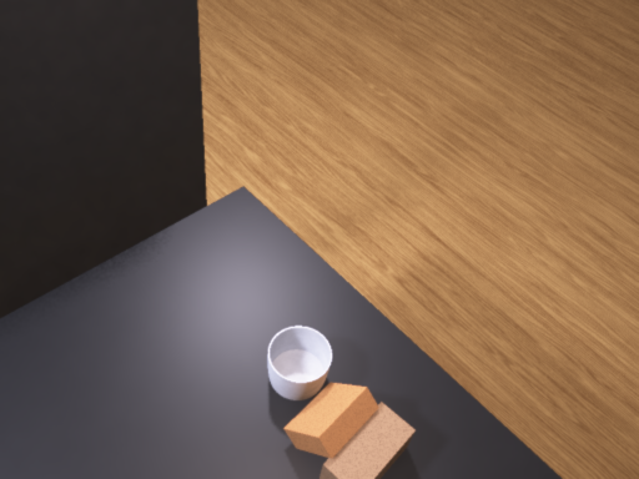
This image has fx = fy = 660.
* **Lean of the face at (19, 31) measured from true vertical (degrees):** 0
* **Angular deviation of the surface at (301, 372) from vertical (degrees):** 90
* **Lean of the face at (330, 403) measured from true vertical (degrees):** 42
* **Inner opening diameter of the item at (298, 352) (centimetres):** 9.0
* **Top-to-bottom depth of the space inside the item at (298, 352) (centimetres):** 6.0
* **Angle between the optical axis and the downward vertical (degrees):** 40
